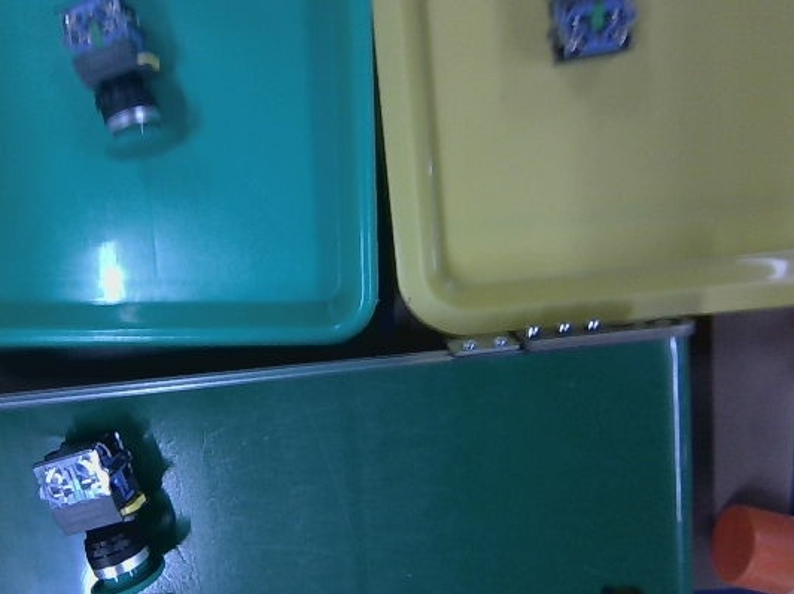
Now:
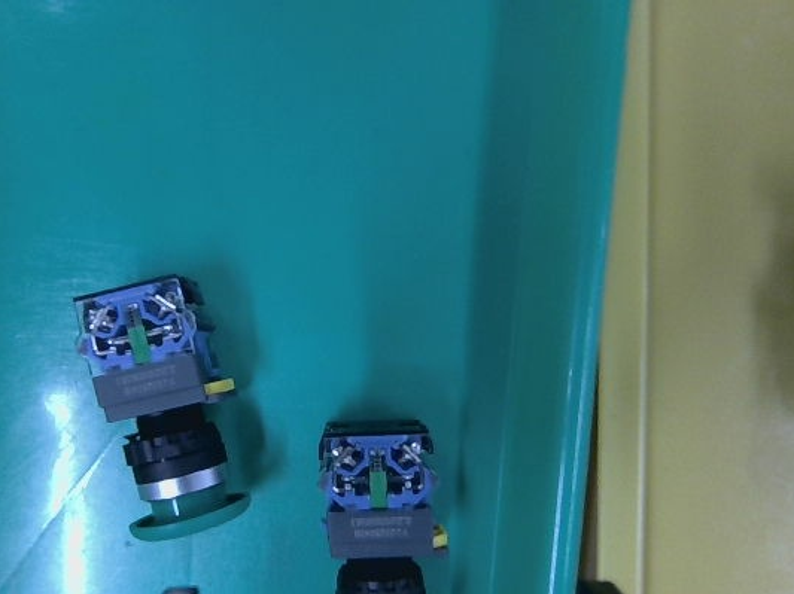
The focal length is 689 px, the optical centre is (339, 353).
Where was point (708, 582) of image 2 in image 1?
[483, 182]
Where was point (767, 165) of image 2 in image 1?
out of view
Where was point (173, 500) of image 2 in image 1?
[124, 129]
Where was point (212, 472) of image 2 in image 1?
[146, 111]
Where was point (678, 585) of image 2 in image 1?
[463, 185]
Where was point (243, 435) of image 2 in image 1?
[173, 105]
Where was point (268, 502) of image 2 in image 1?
[194, 149]
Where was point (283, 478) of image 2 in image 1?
[201, 132]
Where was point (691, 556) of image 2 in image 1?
[471, 164]
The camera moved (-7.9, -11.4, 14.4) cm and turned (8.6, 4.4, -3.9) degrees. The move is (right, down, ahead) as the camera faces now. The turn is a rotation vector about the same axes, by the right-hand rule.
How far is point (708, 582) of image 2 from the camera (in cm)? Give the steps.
In image 1: (483, 182)
Lens distortion: small
With the camera's turn undone = (483, 182) rotated by (-8.6, -4.4, 3.9) degrees = (433, 298)
Parallax in y = 298 − 582 = -284 px
Pixels from centre = 298 − 353 = -55 px
Depth = (focal length × move down − pixels from centre × move ahead) ÷ parallax = (689 × (-11.4) − (-55) × 14.4) ÷ (-284) = (-7854.6 − (-792)) ÷ (-284) = -7062.6 ÷ (-284) = 24.9 cm
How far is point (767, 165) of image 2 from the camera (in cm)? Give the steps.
In image 1: out of view, so can't triangulate
Depth ≈ 23.6 cm
